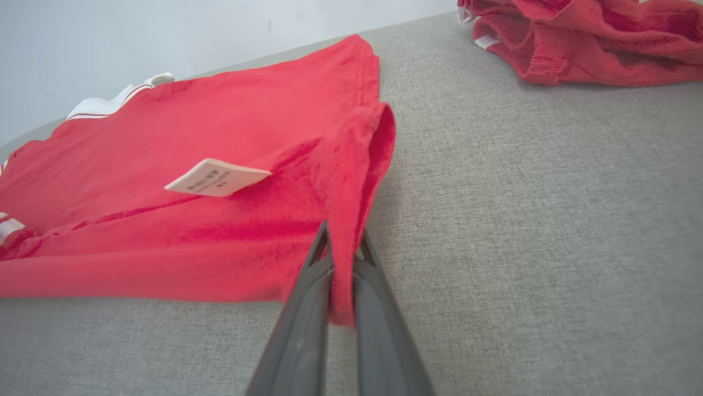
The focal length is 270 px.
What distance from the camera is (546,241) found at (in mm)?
120

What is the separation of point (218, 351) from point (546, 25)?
25.0 centimetres

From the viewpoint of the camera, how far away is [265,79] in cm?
26.9

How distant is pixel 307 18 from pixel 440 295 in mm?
537

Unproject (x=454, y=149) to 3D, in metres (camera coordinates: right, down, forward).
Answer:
(0.063, -0.041, 0.162)

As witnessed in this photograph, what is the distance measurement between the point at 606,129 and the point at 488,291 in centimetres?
12.5

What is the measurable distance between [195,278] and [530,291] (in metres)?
0.160

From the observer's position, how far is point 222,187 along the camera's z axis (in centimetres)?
14.9

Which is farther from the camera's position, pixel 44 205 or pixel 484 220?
pixel 44 205

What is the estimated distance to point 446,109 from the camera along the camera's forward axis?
184 millimetres

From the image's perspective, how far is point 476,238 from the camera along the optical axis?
0.127 meters

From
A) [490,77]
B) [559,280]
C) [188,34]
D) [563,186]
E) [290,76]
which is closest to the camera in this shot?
[559,280]

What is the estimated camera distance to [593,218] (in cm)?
12.1

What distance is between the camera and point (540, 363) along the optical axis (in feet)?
0.312

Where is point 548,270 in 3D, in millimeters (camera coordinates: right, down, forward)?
(84, 22, 112)

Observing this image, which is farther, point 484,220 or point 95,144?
point 95,144

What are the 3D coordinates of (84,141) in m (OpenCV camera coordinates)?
(-0.286, -0.083, 0.283)

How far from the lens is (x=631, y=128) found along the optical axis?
0.145 m

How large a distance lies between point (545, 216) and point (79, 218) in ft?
0.985

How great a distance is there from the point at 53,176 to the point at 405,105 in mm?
335

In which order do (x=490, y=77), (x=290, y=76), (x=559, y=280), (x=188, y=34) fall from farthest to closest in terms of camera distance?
(x=188, y=34) > (x=290, y=76) > (x=490, y=77) > (x=559, y=280)

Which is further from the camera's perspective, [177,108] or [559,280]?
[177,108]

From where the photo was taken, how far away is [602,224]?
0.118m
